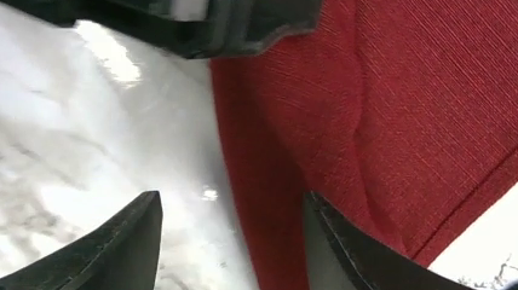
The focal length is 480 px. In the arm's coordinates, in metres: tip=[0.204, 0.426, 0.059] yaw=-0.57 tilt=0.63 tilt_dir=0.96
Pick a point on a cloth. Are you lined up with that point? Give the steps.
Cloth: pixel (444, 69)
Going straight down, the gripper lands at: (231, 171)
Error right in the picture ~ 0.081 m
Error up in the picture ~ 0.038 m
Picture right, in the arm's axes = (cos(yaw), sin(yaw)) = (cos(-0.57), sin(-0.57)) = (0.842, -0.540)
Picture up, in the arm's axes = (-sin(yaw), cos(yaw)) = (0.540, 0.842)
Move = error right * picture right + error up * picture up = 0.081 * (0.842, -0.540) + 0.038 * (0.540, 0.842) = (0.089, -0.012) m
Goal = tip + move = (0.204, 0.426) + (0.089, -0.012) = (0.293, 0.414) m
Length of the move = sqrt(0.089**2 + (-0.012)**2) = 0.090 m
Lined up (within 0.02 m)? 0.090 >= 0.02, so no
